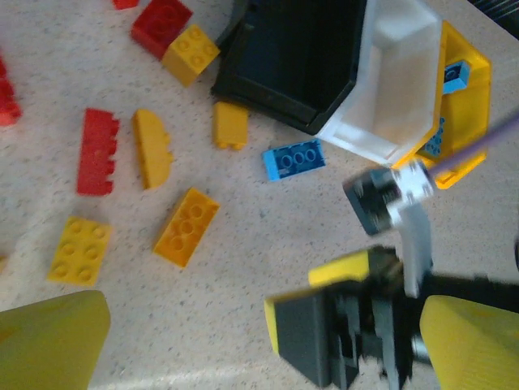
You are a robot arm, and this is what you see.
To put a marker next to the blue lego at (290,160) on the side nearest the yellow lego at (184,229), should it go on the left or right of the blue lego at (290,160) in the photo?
left
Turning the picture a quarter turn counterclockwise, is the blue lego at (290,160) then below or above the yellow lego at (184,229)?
above
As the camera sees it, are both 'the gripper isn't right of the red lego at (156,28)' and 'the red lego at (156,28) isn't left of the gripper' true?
no
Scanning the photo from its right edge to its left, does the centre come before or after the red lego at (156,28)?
before
